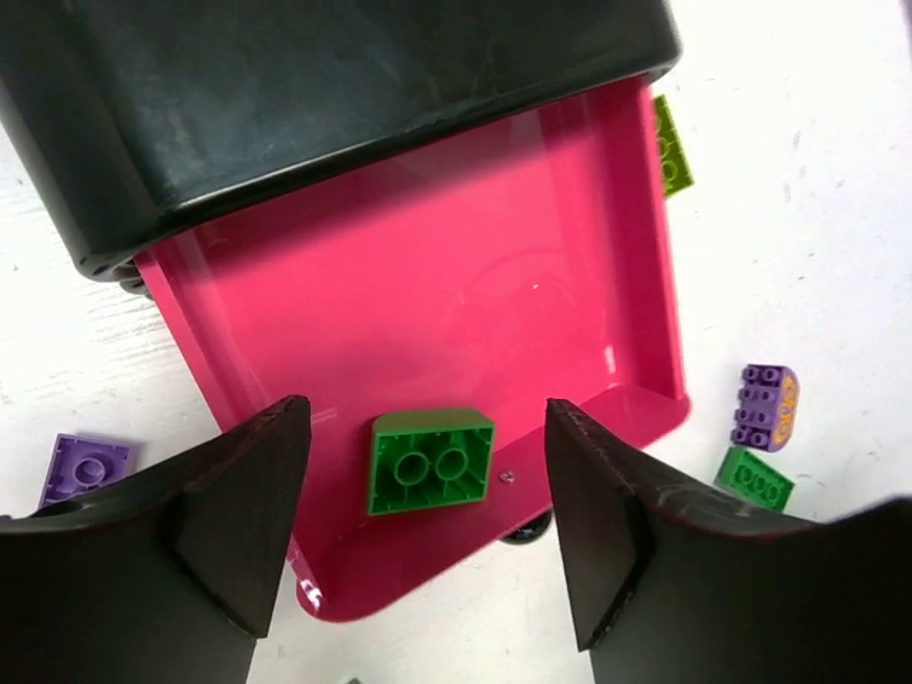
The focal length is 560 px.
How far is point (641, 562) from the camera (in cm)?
7.4
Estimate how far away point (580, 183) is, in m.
0.22
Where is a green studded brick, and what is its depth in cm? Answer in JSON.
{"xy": [431, 460], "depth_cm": 20.4}
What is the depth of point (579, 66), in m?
0.16
